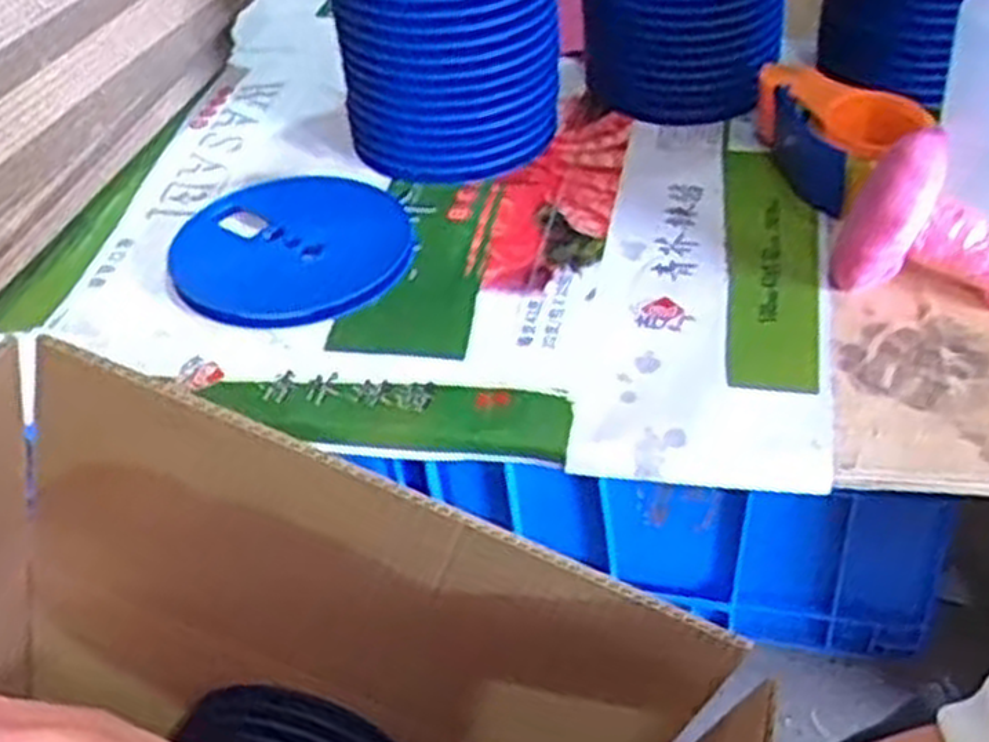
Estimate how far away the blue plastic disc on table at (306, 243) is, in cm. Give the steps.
Opposite edges: (168, 275), (413, 226)
True size ≈ 18.8 cm
Size in pixels = √((413 − 168)² + (275 − 226)²) = 250 px
Focal length ≈ 1110 px
Distance from the camera = focal length × true size / size in pixels = 1110 × 18.8 / 250 = 83.5 cm
